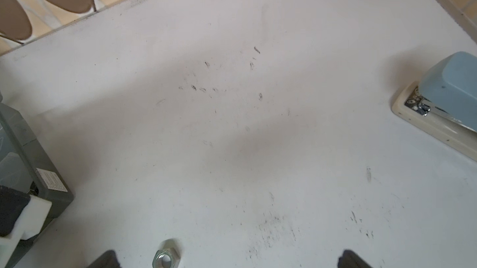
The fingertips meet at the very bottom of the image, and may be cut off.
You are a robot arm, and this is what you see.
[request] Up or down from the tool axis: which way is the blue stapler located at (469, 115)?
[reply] Move up.
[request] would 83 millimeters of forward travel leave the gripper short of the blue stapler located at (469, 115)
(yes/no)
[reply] Yes
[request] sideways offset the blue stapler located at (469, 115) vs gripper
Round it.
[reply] 0.20 meters right, more or less.
